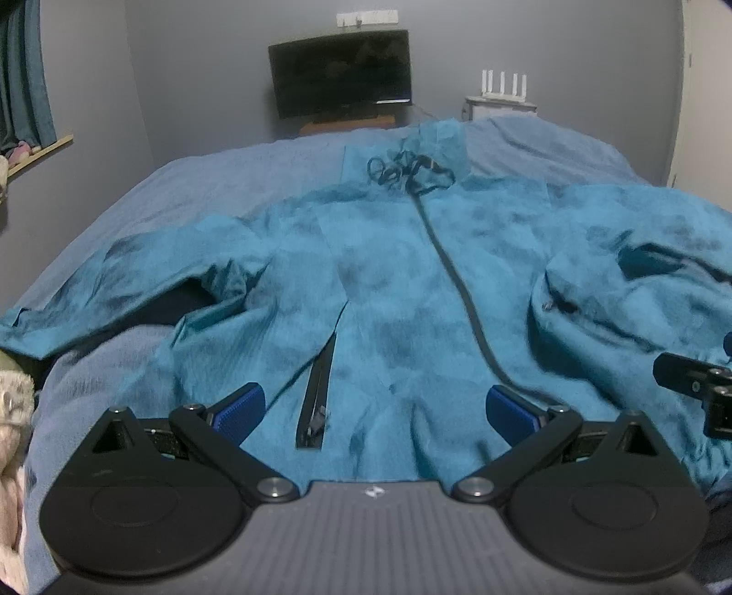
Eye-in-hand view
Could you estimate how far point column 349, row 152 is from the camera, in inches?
29.3 inches
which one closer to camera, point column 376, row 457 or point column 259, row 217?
point column 376, row 457
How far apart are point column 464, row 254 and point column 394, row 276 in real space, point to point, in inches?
4.7 inches
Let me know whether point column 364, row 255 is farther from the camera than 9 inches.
yes
